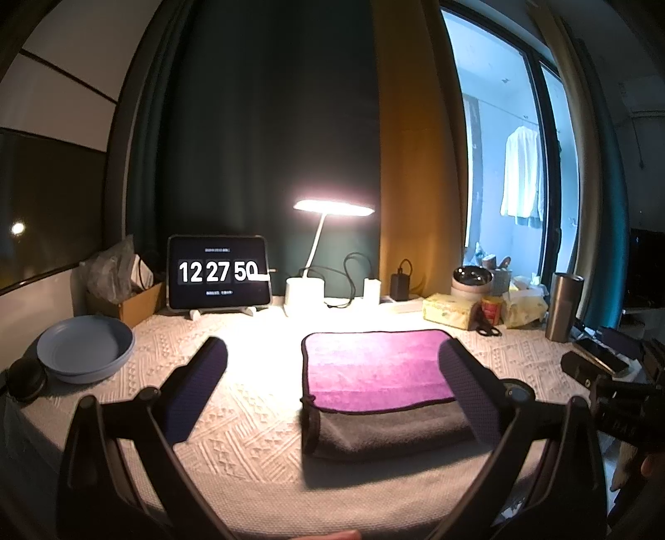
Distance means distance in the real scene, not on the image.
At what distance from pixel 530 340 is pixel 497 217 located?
218.0 centimetres

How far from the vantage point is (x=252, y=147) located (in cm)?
58.2

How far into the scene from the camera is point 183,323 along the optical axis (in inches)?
18.24

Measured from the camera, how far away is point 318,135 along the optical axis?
23.20 inches

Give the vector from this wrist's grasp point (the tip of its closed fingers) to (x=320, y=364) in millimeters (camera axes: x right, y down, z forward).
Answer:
(-16, 115, 250)

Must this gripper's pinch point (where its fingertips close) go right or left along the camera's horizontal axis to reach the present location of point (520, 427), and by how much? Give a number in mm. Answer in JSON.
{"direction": "right", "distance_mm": 55}

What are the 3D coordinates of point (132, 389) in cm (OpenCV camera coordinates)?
(-26.8, 16.2, 23.7)

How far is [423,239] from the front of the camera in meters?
0.669

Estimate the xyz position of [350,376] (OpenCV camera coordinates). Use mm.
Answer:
(29, 158, 352)

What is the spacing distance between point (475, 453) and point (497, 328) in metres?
0.409

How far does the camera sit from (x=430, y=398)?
0.966 feet

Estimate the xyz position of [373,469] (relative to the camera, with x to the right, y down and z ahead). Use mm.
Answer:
(42, 195, 189)

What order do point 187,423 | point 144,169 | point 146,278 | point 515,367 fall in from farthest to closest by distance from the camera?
point 144,169 > point 146,278 > point 515,367 > point 187,423

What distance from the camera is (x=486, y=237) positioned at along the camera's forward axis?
2.229 m

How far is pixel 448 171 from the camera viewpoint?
615 millimetres

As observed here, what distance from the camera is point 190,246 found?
54.2 cm

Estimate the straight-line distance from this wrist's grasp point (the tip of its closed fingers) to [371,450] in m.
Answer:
0.160

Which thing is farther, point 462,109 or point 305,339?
point 462,109

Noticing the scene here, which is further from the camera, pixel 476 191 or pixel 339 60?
pixel 476 191

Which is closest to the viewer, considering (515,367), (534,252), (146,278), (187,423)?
(187,423)

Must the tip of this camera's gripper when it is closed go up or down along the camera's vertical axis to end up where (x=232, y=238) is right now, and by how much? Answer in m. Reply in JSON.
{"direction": "up", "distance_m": 0.112}

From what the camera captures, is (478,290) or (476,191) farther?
(476,191)

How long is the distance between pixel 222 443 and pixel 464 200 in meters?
0.775

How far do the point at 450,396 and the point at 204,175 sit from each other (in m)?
0.700

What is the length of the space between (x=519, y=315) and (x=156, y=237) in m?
0.963

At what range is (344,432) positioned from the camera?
225 mm

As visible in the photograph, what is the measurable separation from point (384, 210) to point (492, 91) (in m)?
2.674
